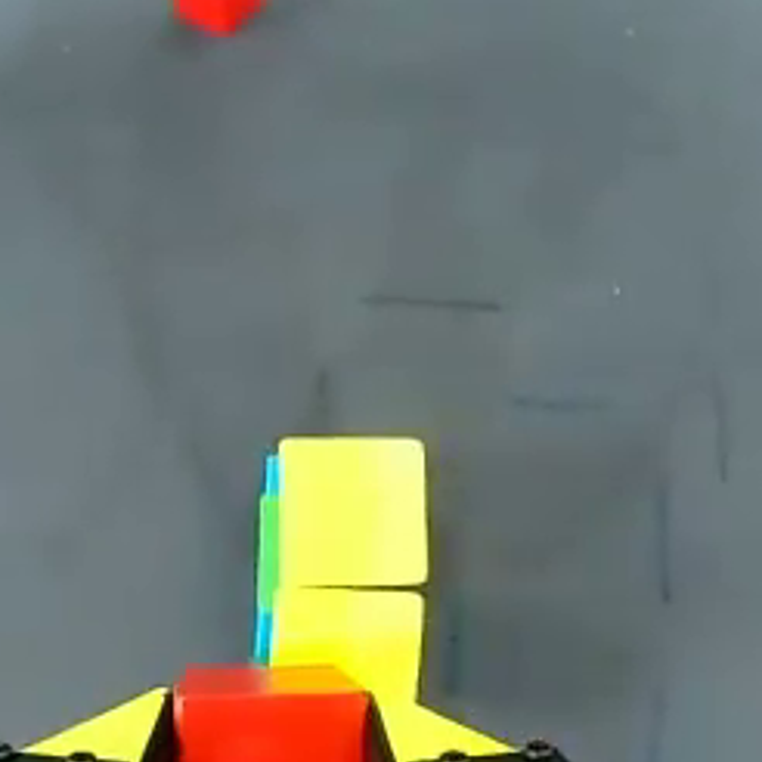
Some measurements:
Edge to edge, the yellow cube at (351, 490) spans 3.0 centimeters.
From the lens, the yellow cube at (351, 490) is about 13.2 centimeters away.
